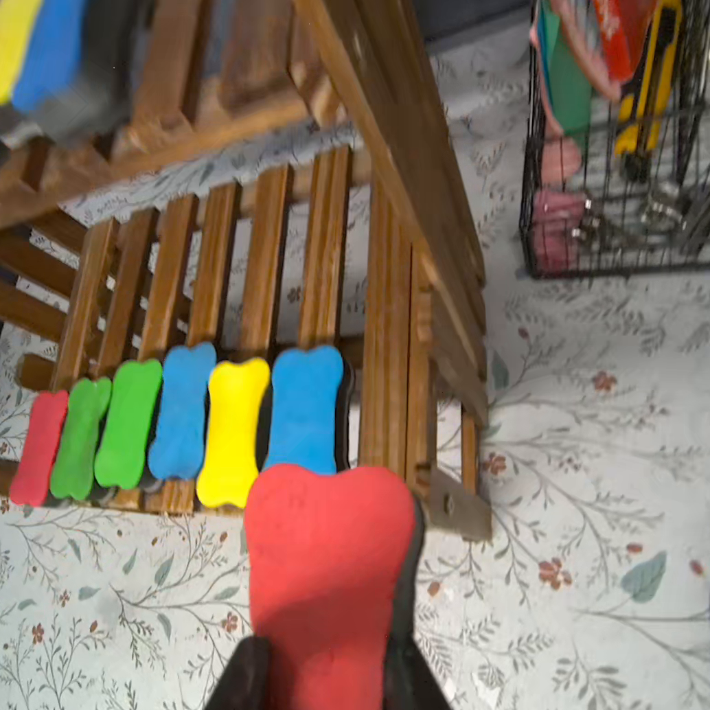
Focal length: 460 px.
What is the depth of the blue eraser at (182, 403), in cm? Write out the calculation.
Actual size ≈ 7.0 cm
Endpoints: (173, 478), (190, 349)
Apparent size = sqrt((190 - 173)^2 + (478 - 349)^2) = 130 px
Distance = focal length * actual size / apparent size = 460 * 7.0 / 130 = 24.8 cm
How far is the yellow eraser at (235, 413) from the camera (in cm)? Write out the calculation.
Actual size ≈ 6.8 cm
Endpoints: (224, 504), (241, 364)
Apparent size = sqrt((241 - 224)^2 + (504 - 364)^2) = 141 px
Distance = focal length * actual size / apparent size = 460 * 6.8 / 141 = 22.2 cm
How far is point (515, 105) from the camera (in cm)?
42.3
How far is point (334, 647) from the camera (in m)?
0.083
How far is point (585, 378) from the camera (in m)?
0.334
